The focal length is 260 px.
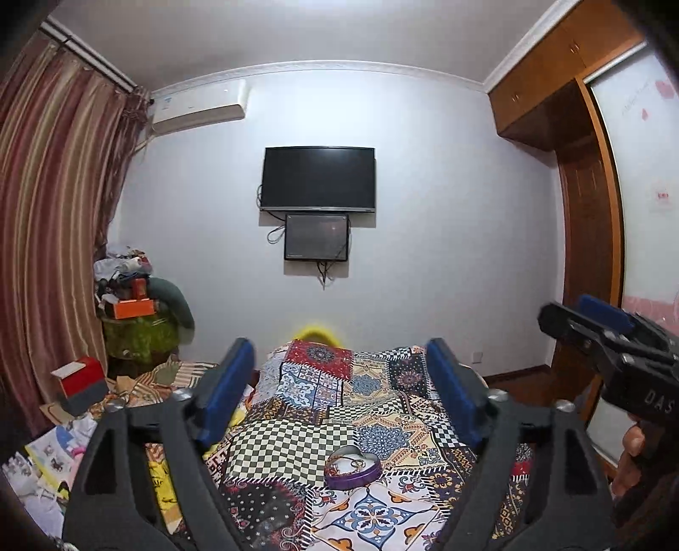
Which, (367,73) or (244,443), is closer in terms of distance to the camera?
(244,443)

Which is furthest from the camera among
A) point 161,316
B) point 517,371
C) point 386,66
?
point 517,371

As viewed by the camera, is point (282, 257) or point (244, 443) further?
point (282, 257)

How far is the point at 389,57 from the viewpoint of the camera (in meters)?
1.500

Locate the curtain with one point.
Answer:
(51, 212)

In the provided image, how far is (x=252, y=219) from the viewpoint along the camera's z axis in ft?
5.386

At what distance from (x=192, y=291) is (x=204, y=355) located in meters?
0.484

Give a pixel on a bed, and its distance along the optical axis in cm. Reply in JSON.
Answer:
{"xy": [297, 428], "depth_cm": 49.5}

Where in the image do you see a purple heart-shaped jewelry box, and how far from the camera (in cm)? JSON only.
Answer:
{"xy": [352, 468], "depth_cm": 36.2}

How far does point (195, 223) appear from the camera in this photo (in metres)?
1.626

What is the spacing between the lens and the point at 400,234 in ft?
5.500

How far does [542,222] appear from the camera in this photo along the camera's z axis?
1701 mm

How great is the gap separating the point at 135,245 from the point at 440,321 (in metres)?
2.421

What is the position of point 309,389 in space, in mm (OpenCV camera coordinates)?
(-95, 361, 749)

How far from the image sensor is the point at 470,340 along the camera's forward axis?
1749 mm

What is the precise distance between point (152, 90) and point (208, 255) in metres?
1.782

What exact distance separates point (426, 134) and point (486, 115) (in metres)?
0.674

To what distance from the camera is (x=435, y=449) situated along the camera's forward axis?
413 millimetres

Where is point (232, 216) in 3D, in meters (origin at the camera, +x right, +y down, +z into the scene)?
(-0.731, -0.385, 1.635)

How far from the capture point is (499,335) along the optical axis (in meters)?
1.755
